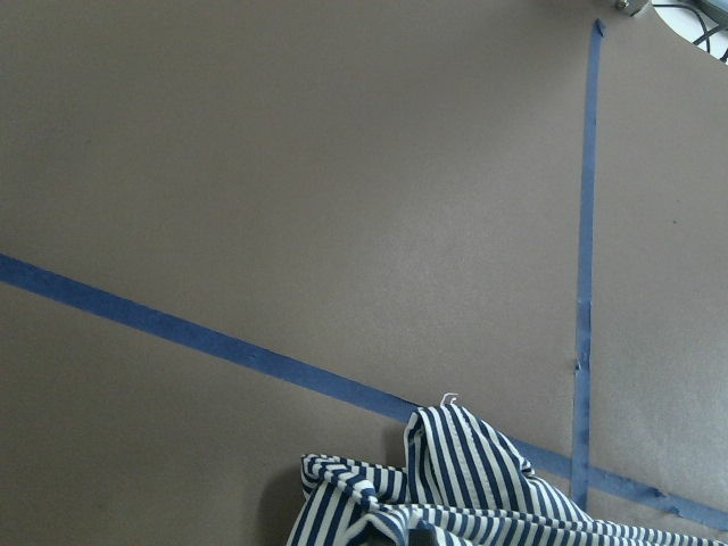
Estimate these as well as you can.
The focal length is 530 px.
Seen from the camera, point [340, 89] lies at a depth of 29.3 cm.
The camera is separated from point [564, 332] by 28.4 cm.
In terms of distance to the camera, between point [553, 436] and point [619, 71] the larger belongs to point [619, 71].
In camera coordinates, point [352, 283] has a depth of 24.9 cm.
The distance of point [152, 164] from point [553, 436] is about 22.7 cm.
Point [152, 164] lies at roughly 23.5 cm from the camera.
The z-distance from the camera to point [317, 336] is 23.3 cm.
